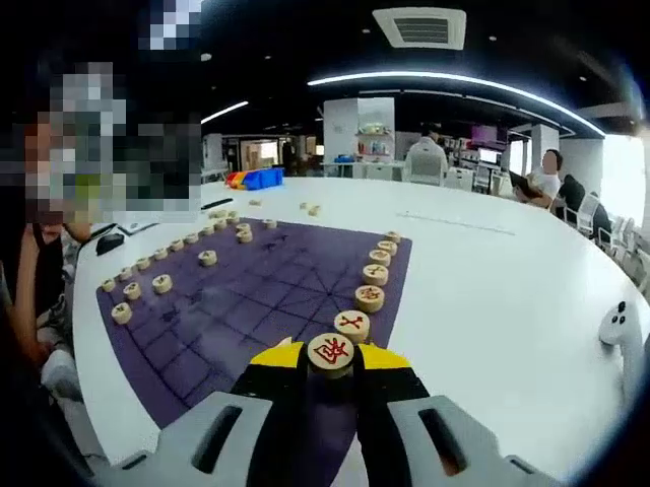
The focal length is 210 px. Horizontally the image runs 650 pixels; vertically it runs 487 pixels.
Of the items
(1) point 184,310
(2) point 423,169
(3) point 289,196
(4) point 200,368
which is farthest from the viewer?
(2) point 423,169

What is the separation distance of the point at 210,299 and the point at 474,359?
0.249 m

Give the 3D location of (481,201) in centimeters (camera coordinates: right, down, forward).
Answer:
(56.5, -16.2, 63.8)

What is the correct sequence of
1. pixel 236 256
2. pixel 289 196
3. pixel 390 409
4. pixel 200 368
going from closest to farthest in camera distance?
pixel 390 409 < pixel 200 368 < pixel 236 256 < pixel 289 196

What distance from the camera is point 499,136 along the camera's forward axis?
77.08 inches

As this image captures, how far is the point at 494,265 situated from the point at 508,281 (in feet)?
0.145

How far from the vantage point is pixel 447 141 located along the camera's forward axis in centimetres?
448.2

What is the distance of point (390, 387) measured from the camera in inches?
2.59

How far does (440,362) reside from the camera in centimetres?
12.3

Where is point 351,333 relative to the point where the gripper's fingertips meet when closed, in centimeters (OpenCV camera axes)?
(0.5, 0.9, 1.7)

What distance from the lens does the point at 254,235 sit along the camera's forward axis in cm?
36.0

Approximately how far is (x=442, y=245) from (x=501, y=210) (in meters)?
0.466

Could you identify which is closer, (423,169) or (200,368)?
(200,368)

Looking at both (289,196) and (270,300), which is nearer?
(270,300)

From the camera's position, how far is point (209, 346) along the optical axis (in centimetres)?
13.8

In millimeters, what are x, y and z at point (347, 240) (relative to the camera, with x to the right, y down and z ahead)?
(28, -6, 328)

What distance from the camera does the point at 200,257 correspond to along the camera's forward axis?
26.1 centimetres

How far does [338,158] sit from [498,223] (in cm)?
333.0

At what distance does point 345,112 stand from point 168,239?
5.568 m

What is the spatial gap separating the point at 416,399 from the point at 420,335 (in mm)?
107

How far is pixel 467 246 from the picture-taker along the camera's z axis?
300mm

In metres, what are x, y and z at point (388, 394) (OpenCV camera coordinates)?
(0.021, 0.054, 0.061)

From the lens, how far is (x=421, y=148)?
7.562ft

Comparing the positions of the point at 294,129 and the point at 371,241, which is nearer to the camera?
the point at 371,241

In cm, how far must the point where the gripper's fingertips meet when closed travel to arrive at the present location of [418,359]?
6.0

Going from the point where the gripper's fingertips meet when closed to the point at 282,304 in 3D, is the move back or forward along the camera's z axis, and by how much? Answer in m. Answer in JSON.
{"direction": "forward", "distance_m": 0.065}

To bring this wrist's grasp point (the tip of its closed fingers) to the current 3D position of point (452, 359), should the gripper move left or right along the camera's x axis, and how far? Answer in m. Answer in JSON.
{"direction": "right", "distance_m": 0.079}
